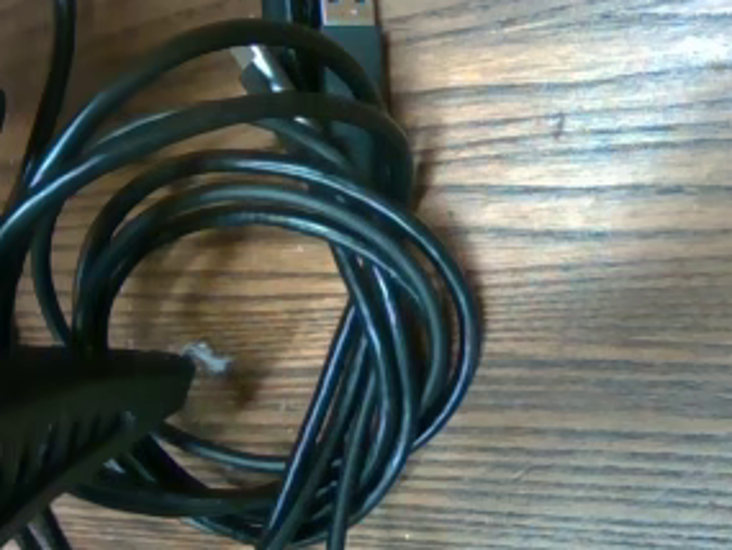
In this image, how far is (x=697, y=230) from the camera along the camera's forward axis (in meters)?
0.171

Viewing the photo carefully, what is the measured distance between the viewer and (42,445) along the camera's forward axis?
159 mm

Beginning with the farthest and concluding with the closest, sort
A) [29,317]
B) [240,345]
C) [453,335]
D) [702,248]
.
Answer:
1. [29,317]
2. [240,345]
3. [453,335]
4. [702,248]

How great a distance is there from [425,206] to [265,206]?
3.6cm

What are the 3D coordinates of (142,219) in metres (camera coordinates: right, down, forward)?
(-0.051, -0.012, 0.197)

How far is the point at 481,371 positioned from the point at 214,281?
74 mm

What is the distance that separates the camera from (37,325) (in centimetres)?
24.4

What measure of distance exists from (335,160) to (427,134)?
0.025 meters

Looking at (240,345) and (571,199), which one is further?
(240,345)

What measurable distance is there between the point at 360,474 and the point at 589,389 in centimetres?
5.7

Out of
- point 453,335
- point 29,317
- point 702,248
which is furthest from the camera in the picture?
point 29,317

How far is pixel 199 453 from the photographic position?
0.726 feet

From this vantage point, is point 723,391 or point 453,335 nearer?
point 723,391

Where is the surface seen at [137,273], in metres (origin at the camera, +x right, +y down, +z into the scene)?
(-0.060, 0.000, 0.229)

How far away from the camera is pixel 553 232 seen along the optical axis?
18.3 cm

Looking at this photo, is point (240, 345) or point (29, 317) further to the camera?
point (29, 317)

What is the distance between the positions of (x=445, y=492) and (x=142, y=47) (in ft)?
0.443

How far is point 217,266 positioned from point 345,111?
0.067 metres

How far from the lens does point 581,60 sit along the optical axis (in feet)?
0.581

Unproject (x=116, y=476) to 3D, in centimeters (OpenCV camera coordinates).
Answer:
(-6.2, 5.1, 21.4)

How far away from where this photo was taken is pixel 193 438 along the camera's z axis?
0.224 meters

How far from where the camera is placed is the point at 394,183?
18.6 centimetres

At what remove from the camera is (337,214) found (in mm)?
179
